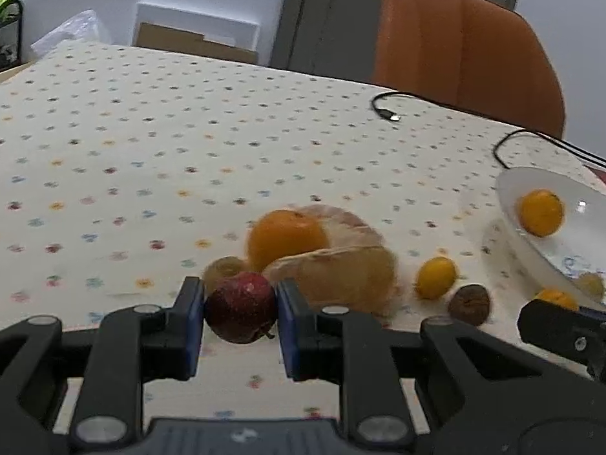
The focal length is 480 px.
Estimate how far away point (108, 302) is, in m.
0.216
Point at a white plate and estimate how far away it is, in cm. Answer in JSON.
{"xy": [601, 238], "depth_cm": 34.5}
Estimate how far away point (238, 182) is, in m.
0.336
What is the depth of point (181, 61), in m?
0.549
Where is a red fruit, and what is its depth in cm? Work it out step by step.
Location: (242, 304)
Opposite edges: (210, 327), (272, 291)
Apparent size = √((272 − 210)² + (327 − 291)²) = 72 px
Actual size ≈ 2.1 cm
Distance from the camera = focal length × actual size ÷ apparent size = 480 × 2.1 ÷ 72 = 14.0 cm
